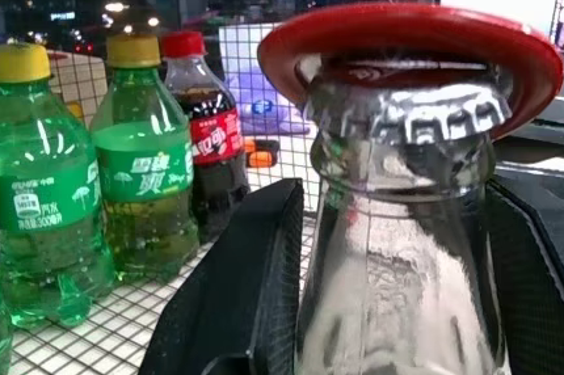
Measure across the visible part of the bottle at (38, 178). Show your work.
Real span ≈ 16.0 cm
Opposite edges: (5, 45), (74, 324)
Span in the image = √((74 − 5)² + (324 − 45)²) = 287 px
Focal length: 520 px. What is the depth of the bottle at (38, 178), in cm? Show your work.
Depth = focal length × real span ÷ span in the image = 520 × 16.0 ÷ 287 = 29.0 cm
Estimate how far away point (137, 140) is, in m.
0.315
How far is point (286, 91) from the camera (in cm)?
8.9
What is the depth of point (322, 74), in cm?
8.0
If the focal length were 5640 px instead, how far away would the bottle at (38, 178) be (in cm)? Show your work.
Depth = focal length × real span ÷ span in the image = 5640 × 16.0 ÷ 287 = 314.4 cm
